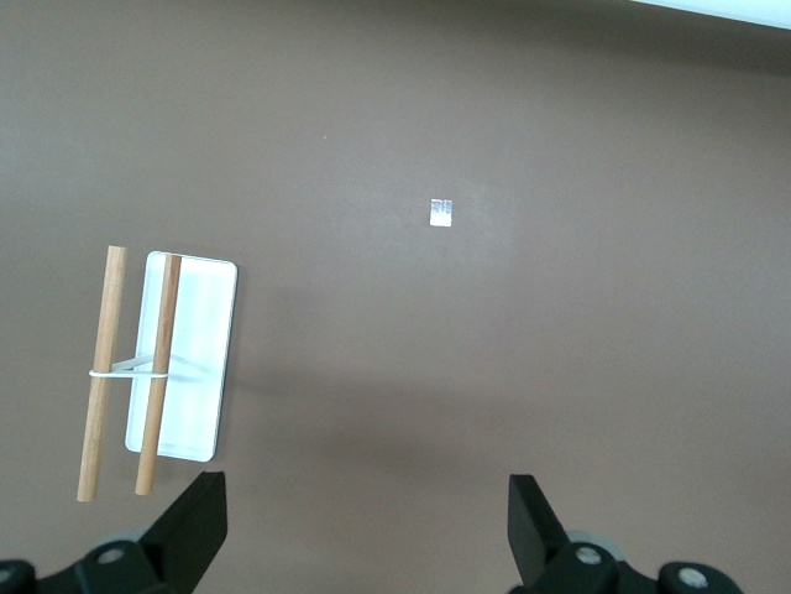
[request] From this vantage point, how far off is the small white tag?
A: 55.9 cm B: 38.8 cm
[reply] A
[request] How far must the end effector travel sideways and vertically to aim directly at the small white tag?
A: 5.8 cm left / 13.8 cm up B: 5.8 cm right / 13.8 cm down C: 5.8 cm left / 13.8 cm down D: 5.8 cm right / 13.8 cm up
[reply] D
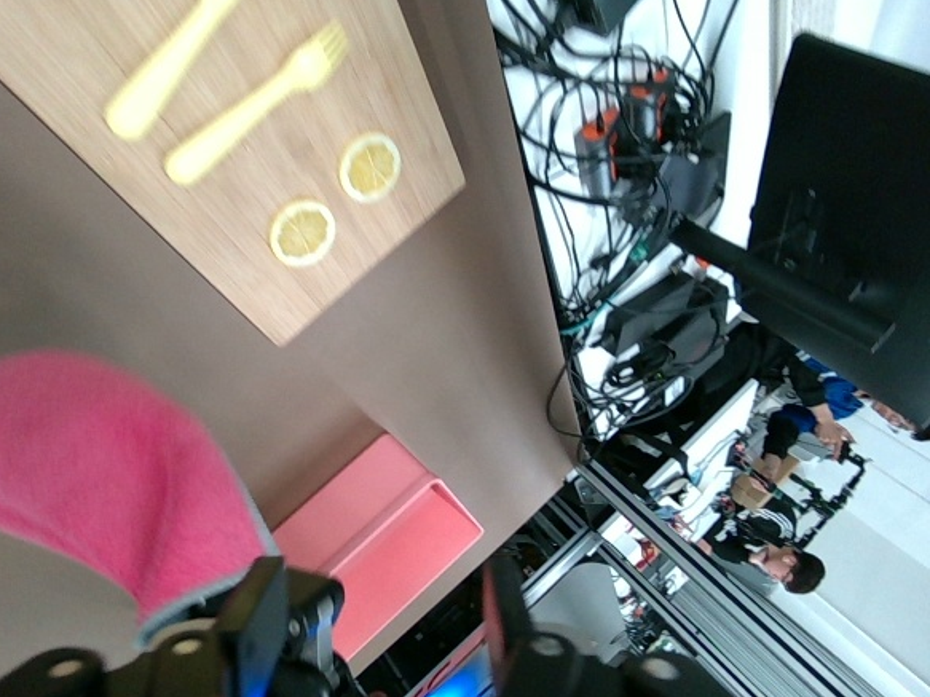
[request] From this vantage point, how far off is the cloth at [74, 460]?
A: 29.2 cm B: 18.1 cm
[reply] A
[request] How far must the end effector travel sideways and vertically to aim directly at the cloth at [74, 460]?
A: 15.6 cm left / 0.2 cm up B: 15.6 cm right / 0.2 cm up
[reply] A
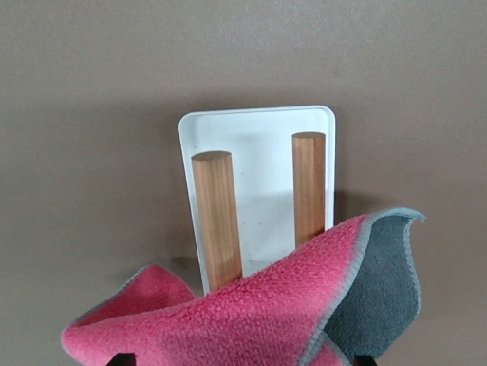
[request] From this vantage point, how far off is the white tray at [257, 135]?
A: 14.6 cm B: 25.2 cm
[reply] B
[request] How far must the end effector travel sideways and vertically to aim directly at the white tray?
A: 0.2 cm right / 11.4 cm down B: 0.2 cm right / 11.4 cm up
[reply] B
